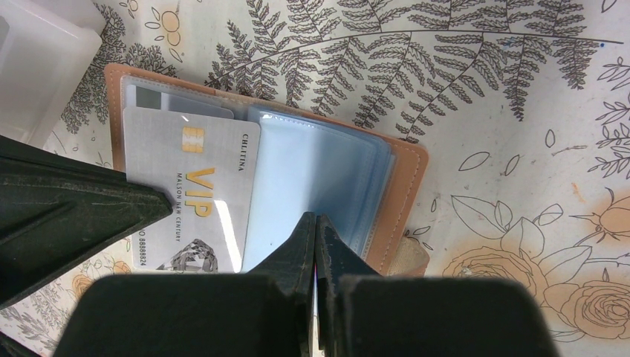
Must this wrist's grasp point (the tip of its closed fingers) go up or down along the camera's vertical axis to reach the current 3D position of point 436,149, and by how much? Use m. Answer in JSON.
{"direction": "up", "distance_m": 0.032}

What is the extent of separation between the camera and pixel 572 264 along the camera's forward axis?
0.124m

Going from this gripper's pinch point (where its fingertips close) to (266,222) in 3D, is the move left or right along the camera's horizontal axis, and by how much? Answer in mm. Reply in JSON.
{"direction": "left", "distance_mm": 25}

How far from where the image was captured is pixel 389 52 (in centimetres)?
12.7

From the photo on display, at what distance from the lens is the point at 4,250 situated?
0.124 metres

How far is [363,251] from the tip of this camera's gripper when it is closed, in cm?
2.6

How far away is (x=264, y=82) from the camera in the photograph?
0.149m

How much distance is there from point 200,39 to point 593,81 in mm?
161

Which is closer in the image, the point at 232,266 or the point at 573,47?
the point at 573,47

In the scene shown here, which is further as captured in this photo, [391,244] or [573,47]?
[391,244]

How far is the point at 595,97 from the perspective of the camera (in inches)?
4.23

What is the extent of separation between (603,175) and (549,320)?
0.064 meters

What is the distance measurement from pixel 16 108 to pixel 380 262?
19.7cm

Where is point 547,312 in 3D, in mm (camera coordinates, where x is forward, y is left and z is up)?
(133, -96, -55)

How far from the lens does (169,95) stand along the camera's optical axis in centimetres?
14.5

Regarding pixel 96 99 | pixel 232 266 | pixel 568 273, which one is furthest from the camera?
pixel 96 99

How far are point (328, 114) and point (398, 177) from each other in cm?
4.1

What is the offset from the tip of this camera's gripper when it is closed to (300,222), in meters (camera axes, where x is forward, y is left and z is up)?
(-0.021, 0.006, 0.002)

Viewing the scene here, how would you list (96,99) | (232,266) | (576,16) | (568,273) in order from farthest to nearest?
1. (96,99)
2. (232,266)
3. (568,273)
4. (576,16)

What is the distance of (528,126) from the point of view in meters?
0.117

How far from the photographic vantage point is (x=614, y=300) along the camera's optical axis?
0.123 m

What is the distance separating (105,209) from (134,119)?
0.040 m

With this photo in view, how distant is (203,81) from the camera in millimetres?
161

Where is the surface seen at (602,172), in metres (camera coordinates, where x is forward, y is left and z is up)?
(0.113, -0.101, 0.004)

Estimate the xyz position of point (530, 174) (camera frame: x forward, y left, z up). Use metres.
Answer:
(0.121, -0.081, 0.003)

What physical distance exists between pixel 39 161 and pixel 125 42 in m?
0.082

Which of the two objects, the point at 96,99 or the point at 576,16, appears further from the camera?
the point at 96,99
